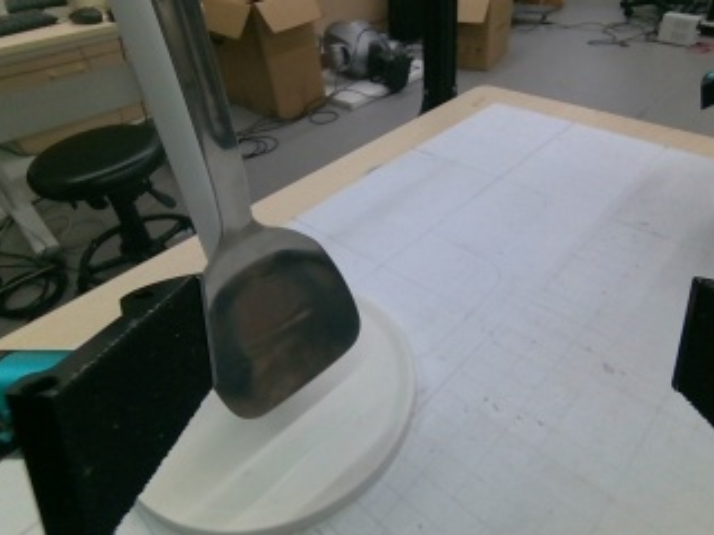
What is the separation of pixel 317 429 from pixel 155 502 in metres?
0.102

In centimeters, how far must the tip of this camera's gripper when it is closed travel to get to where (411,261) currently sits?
34.7

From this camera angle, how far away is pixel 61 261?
1572mm

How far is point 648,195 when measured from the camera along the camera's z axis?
1.649 ft

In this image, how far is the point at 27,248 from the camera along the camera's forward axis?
1.677m

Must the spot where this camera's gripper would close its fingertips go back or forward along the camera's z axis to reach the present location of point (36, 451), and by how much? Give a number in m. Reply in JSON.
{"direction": "back", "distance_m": 0.054}

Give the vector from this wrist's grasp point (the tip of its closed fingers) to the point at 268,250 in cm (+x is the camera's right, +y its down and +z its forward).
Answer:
(-6.4, -1.6, 14.4)

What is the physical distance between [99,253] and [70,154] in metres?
0.413

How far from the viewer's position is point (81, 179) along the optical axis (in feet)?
3.622

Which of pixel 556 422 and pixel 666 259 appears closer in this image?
pixel 556 422

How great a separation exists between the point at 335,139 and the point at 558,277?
1.790 meters

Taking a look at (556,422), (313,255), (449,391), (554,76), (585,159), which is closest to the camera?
(313,255)

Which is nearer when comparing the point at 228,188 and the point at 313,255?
the point at 228,188

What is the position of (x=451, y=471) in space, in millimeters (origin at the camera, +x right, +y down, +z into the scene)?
(59, 127, 298)

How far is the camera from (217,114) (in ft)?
0.761

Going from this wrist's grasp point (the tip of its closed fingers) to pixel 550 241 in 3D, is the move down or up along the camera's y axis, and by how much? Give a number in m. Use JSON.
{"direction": "up", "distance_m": 0.033}

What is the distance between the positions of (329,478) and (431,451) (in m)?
0.067

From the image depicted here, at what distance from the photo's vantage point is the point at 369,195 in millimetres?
555

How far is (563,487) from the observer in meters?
0.281

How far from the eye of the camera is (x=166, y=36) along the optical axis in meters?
0.206

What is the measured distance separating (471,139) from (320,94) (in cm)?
185.8

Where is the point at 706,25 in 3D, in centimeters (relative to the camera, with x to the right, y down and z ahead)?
(206.0, -143.2, 268.1)

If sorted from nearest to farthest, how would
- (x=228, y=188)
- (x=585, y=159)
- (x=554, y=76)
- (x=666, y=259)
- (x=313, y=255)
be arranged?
(x=228, y=188)
(x=313, y=255)
(x=666, y=259)
(x=585, y=159)
(x=554, y=76)

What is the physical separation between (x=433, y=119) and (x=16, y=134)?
1.561m

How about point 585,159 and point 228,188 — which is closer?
point 228,188

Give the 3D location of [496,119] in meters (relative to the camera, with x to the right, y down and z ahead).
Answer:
(0.201, -0.214, 0.682)

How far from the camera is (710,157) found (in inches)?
22.81
